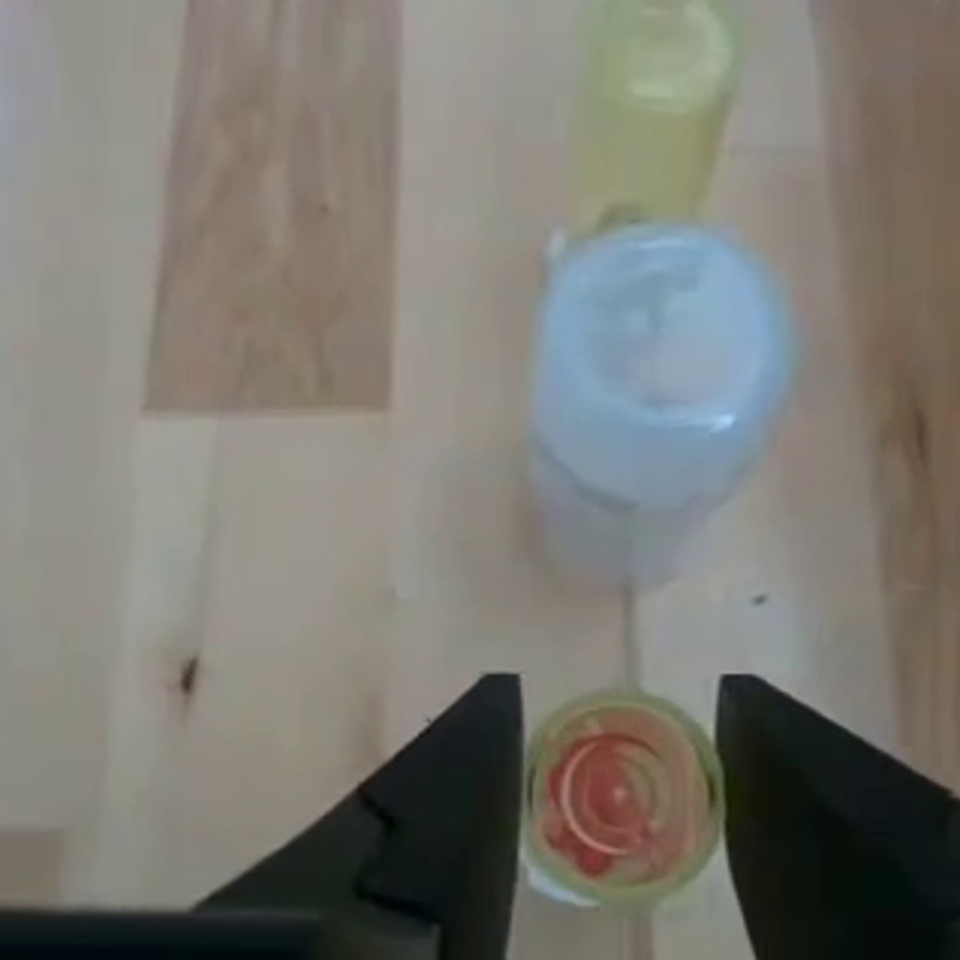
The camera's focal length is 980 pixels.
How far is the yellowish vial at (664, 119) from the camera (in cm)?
14.5
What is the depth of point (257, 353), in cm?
18.6
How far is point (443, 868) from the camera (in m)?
0.065
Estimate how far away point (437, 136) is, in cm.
20.1
